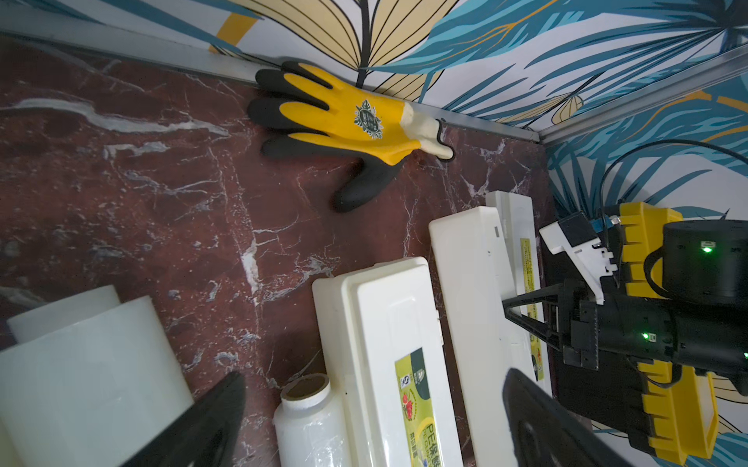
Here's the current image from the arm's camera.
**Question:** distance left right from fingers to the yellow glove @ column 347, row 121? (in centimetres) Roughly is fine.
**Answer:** left by 3

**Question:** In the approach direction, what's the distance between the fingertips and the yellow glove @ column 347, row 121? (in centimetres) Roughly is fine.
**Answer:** 24

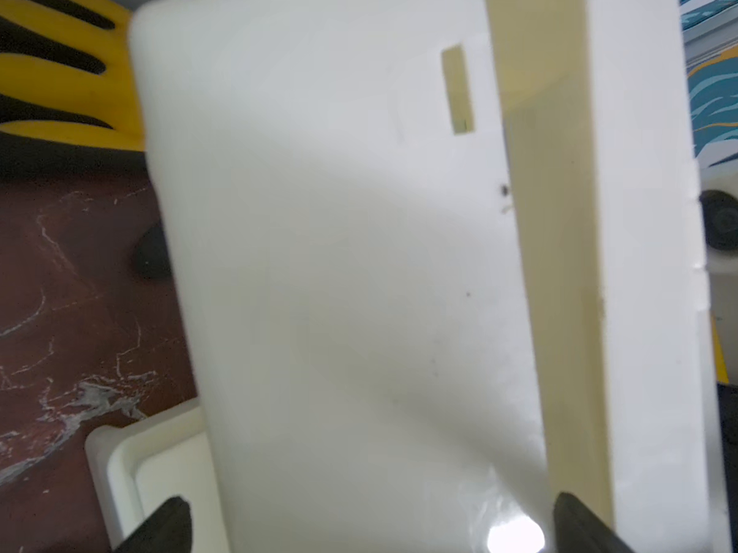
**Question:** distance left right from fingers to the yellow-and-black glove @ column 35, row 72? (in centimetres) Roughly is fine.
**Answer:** left by 15

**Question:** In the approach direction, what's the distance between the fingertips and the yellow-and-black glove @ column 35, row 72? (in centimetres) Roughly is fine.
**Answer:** 14

